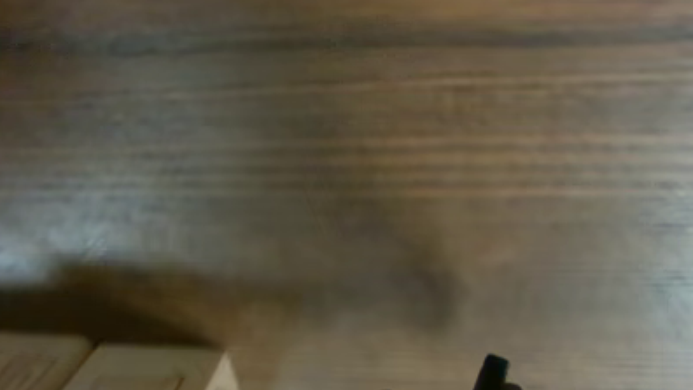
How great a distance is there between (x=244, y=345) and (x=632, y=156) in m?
0.085

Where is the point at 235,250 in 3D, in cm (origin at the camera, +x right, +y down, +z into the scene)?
(-2.1, 1.1, 11.1)

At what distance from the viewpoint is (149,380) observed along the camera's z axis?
0.385 feet

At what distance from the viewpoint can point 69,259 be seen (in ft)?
0.397

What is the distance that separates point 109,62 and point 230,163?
25 mm

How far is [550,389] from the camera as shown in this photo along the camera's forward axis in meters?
0.111

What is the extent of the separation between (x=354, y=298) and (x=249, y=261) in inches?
0.84

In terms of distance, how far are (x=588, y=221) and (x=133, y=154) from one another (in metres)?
0.081

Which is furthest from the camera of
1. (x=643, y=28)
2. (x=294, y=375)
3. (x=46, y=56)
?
(x=294, y=375)

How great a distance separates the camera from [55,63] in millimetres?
101

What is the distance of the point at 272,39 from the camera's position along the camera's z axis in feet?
0.298

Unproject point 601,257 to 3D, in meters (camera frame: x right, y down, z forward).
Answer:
(0.045, 0.011, 0.096)

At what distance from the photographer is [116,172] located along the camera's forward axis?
0.356ft

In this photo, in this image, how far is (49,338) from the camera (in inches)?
5.16

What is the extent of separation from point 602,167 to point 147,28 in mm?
77

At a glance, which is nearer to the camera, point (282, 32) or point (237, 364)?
point (282, 32)

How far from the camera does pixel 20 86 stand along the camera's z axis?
10.5 centimetres

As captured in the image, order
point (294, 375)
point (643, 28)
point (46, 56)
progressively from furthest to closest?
1. point (294, 375)
2. point (46, 56)
3. point (643, 28)

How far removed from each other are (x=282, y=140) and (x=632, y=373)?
8.1cm

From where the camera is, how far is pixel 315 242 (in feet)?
0.349

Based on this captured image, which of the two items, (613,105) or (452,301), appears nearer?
(613,105)

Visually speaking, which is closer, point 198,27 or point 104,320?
point 198,27

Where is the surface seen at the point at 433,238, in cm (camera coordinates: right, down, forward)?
(1.6, 0.8, 10.1)
